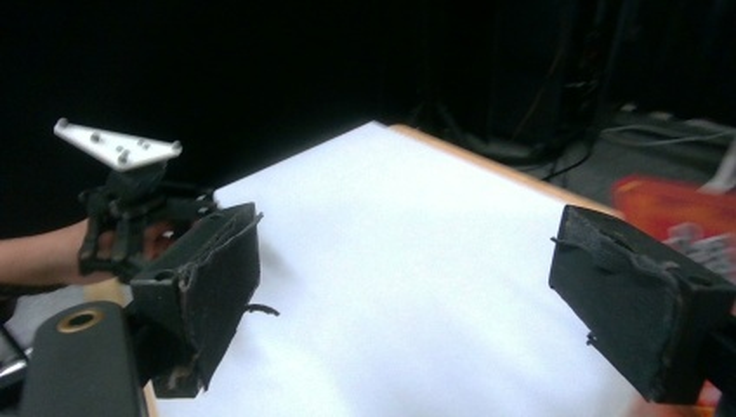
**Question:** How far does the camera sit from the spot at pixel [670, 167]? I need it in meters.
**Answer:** The camera is 1.537 m from the spot at pixel [670, 167].

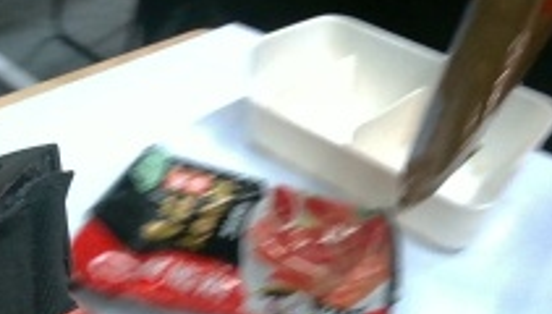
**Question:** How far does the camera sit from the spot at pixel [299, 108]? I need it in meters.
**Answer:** The camera is 0.509 m from the spot at pixel [299, 108].

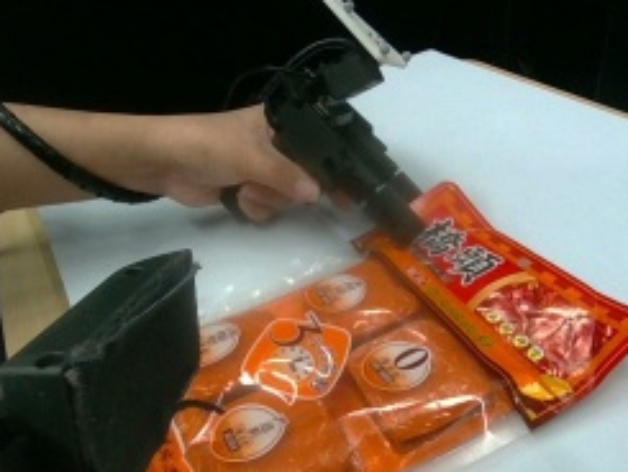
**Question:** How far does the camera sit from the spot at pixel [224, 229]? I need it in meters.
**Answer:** The camera is 0.446 m from the spot at pixel [224, 229].

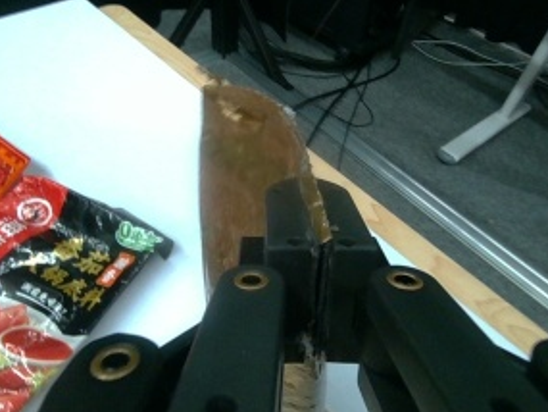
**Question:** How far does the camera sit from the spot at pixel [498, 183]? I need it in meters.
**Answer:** The camera is 1.354 m from the spot at pixel [498, 183].

